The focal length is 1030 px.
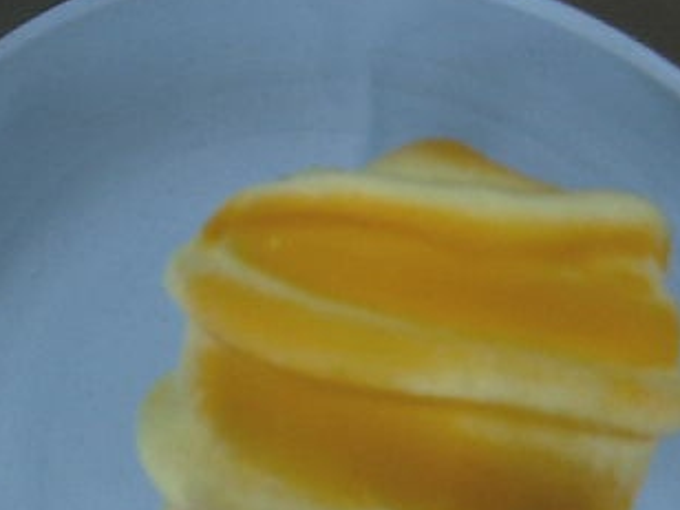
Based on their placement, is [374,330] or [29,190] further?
[29,190]

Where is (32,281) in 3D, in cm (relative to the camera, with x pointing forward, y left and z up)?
(20.2, 6.1, -0.5)

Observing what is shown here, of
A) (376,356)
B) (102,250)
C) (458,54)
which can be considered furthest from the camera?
(102,250)

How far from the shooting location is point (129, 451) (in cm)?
20.4

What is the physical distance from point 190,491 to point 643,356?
0.051 m

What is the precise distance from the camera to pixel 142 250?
0.198m

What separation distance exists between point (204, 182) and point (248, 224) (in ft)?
0.274

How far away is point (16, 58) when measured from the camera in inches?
6.90

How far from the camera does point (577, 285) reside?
0.113 metres

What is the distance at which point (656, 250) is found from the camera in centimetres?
12.1

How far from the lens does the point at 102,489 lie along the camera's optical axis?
20.7 cm

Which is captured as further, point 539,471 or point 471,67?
point 471,67

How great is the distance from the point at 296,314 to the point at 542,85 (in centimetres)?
8.3

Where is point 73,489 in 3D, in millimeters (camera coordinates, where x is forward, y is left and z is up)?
(208, 55, -49)

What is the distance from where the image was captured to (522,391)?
0.353ft

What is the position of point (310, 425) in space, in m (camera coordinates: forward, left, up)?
(0.108, 0.003, -0.018)

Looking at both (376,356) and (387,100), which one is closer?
(376,356)

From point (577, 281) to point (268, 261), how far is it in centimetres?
3.3

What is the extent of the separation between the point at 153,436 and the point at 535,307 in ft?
0.147

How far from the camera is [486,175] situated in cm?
11.9

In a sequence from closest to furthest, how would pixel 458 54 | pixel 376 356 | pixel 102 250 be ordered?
pixel 376 356, pixel 458 54, pixel 102 250

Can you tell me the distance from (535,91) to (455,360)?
0.081 metres

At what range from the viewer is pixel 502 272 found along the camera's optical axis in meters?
0.112
